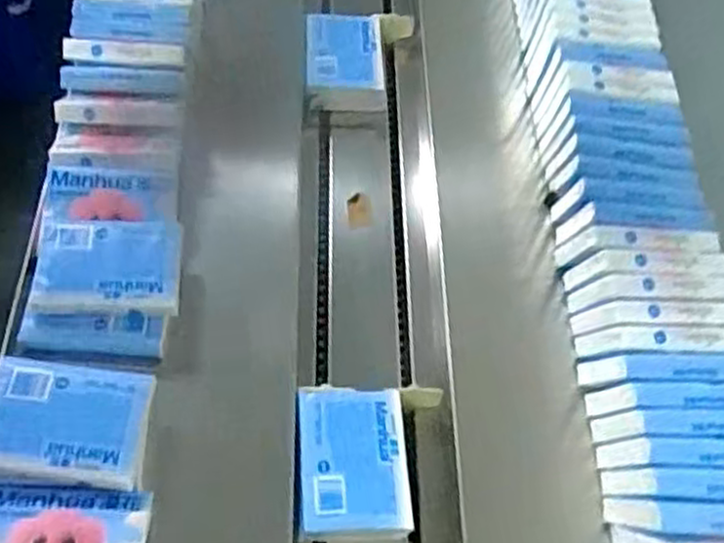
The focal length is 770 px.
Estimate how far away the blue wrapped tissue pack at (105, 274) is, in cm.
66.6
